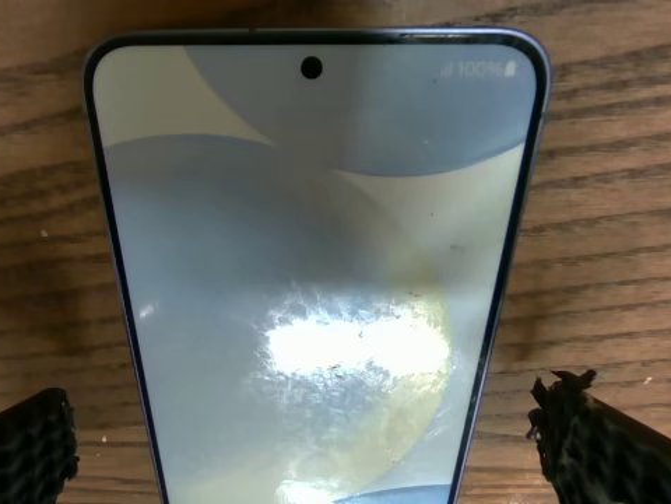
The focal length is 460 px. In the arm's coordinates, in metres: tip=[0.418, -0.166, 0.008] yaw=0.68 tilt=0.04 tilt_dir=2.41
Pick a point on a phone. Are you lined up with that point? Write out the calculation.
Phone: pixel (315, 282)
Spot straight below the gripper: (290, 396)
Error right in the picture ≈ 0.004 m
Error up in the picture ≈ 0.029 m
Picture right, in the arm's axes = (cos(yaw), sin(yaw)) = (cos(0.68), sin(0.68)) = (0.778, 0.629)
Picture up, in the arm's axes = (-sin(yaw), cos(yaw)) = (-0.629, 0.778)
Move = error right · picture right + error up · picture up = 0.004 · (0.778, 0.629) + 0.029 · (-0.629, 0.778) = (-0.015, 0.025) m
Target = tip + move = (0.418, -0.166) + (-0.015, 0.025) = (0.403, -0.141) m
Length of the move = √((-0.015)² + 0.025²) = 0.029 m
Lined up (within 0.02 m)? 0.029 ≥ 0.02, so no
